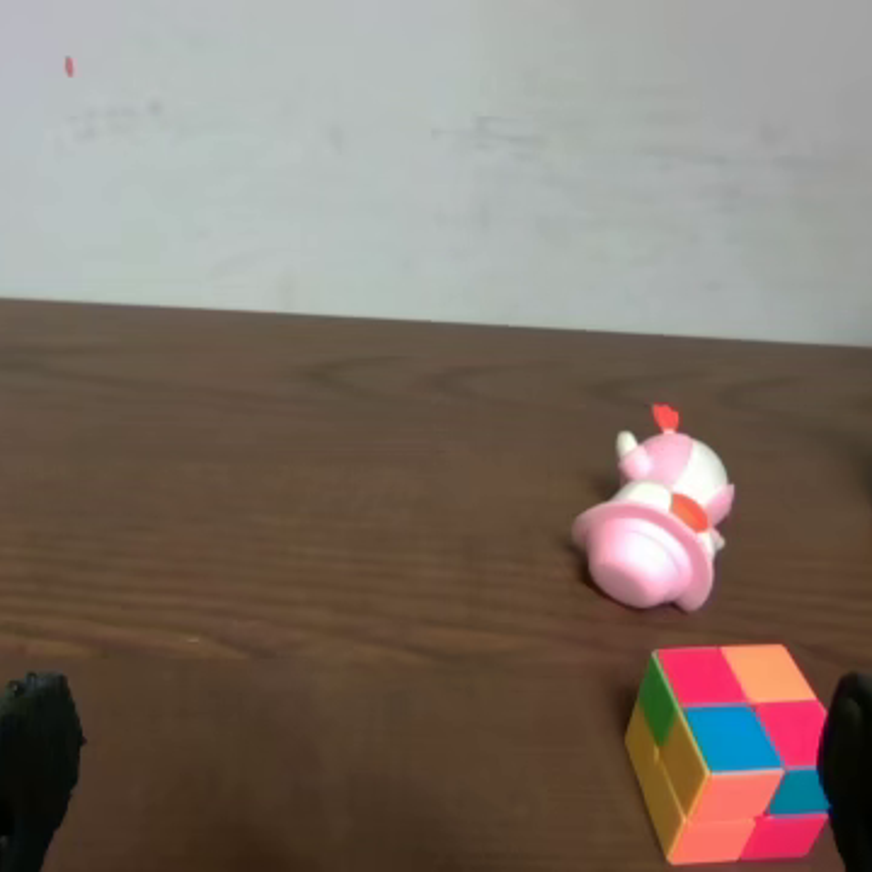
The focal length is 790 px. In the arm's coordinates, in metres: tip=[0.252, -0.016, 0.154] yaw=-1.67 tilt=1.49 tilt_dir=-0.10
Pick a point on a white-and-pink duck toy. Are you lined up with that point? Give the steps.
White-and-pink duck toy: pixel (650, 536)
Spot straight below the gripper: below the picture
Gap right in the picture ≈ 0.103 m
Gap up in the picture ≈ 0.206 m
Picture right, in the arm's axes = (cos(yaw), sin(yaw)) = (cos(-1.67), sin(-1.67)) = (-0.099, -0.995)
Picture up, in the arm's axes = (-sin(yaw), cos(yaw)) = (0.995, -0.099)
Move = gap right * picture right + gap up * picture up = 0.103 * (-0.099, -0.995) + 0.206 * (0.995, -0.099) = (0.195, -0.123) m
New position = tip + move = (0.252, -0.016) + (0.195, -0.123) = (0.447, -0.139) m
Length of the move = sqrt(0.195^2 + (-0.123)^2) = 0.231 m
Lined up (within 0.02 m)? 0.231 >= 0.02, so no
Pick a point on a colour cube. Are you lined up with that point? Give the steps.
Colour cube: pixel (725, 727)
Spot straight below the gripper: below the picture
Gap right in the picture ≈ 0.103 m
Gap up in the picture ≈ 0.101 m
Picture right, in the arm's axes = (cos(yaw), sin(yaw)) = (cos(-1.67), sin(-1.67)) = (-0.099, -0.995)
Picture up, in the arm's axes = (-sin(yaw), cos(yaw)) = (0.995, -0.099)
Move = gap right * picture right + gap up * picture up = 0.103 * (-0.099, -0.995) + 0.101 * (0.995, -0.099) = (0.090, -0.112) m
New position = tip + move = (0.252, -0.016) + (0.090, -0.112) = (0.342, -0.128) m
Length of the move = sqrt(0.090^2 + (-0.112)^2) = 0.144 m
Lined up (within 0.02 m)? 0.144 >= 0.02, so no
